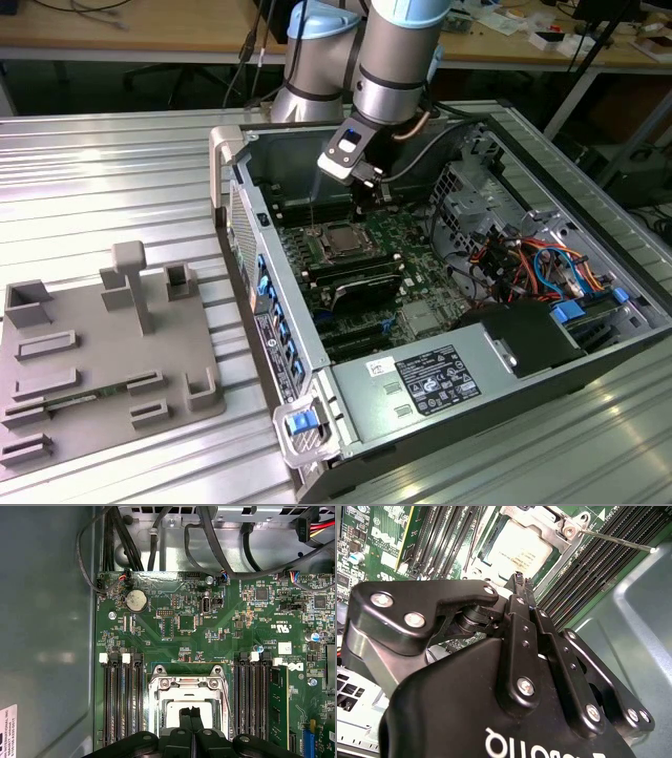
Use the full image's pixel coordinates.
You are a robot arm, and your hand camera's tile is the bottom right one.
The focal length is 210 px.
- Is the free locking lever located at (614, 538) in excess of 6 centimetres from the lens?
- yes
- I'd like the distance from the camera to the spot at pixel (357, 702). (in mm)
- 219 millimetres
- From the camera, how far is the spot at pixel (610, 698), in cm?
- 9.9 centimetres
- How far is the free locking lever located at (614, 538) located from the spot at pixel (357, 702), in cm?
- 27.5 centimetres
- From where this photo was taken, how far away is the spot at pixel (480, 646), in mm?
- 86 millimetres
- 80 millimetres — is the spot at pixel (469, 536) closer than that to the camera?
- no
